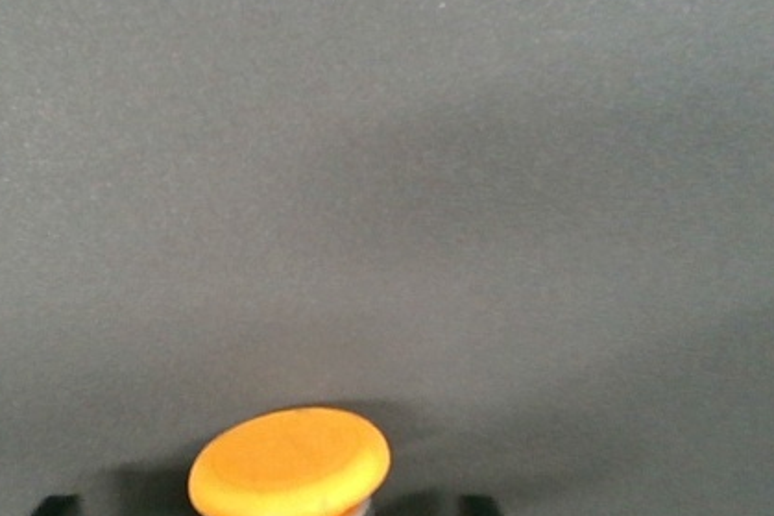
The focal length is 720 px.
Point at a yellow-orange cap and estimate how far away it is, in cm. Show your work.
Pixel: (283, 476)
Endpoints: (195, 507), (384, 444)
Size in pixels = √((384 - 195)² + (507 - 444)²) = 199 px
Real size ≈ 3.8 cm
Depth = focal length × real size / size in pixels = 720 × 3.8 / 199 = 13.7 cm
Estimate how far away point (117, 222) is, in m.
0.149
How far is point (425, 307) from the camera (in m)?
0.153
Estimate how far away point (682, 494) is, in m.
0.161
